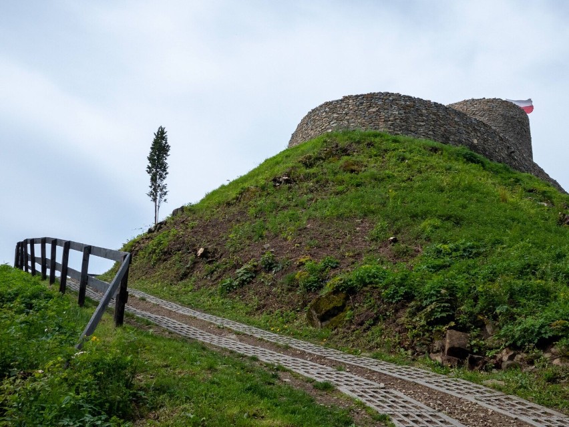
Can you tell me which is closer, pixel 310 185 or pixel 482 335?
pixel 482 335

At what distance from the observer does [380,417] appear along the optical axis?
4734 mm

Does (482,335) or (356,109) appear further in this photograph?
(356,109)

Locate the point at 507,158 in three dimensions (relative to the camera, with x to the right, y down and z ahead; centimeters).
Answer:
(1086, -269, 2267)

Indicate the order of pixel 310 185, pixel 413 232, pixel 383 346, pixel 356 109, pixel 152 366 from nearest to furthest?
pixel 152 366, pixel 383 346, pixel 413 232, pixel 310 185, pixel 356 109

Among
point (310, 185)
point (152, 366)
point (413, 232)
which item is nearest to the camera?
point (152, 366)

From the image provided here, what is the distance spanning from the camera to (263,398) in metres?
4.78

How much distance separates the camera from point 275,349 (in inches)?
313

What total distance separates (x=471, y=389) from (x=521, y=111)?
30.1 m

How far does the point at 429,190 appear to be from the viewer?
48.9ft

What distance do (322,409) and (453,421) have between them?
137cm

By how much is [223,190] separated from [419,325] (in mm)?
13946

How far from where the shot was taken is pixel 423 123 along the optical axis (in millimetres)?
21188

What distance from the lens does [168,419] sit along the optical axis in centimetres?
393

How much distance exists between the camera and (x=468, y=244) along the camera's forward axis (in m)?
10.6

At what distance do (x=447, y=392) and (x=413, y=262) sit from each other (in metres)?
5.01

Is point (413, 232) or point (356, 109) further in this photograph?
point (356, 109)

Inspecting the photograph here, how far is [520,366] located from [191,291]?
8.90 meters

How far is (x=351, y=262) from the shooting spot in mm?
11320

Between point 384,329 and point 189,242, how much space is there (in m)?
9.28

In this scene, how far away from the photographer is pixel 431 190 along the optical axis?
48.9 ft

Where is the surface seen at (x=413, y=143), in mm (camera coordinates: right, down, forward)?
(5324, -2904, 19312)

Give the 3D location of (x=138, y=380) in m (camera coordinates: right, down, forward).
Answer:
(-1.42, 1.63, 4.54)
